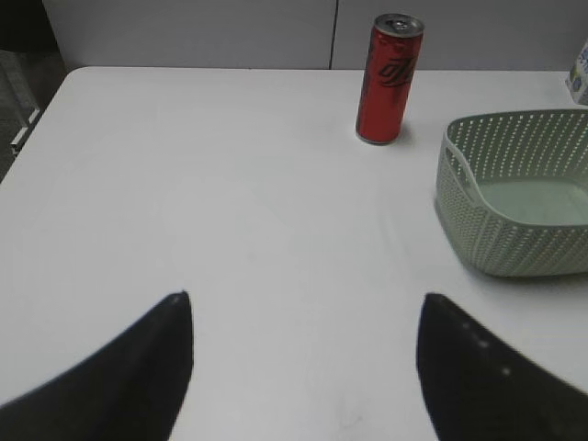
Seen from the wrist camera, the red soda can is offset from the fingertips by 10 centimetres right.
Along the tool axis, the red soda can sits beyond the tool tip by 42 centimetres.
To point straight at the red soda can, the robot's hand shifts in its camera picture up.
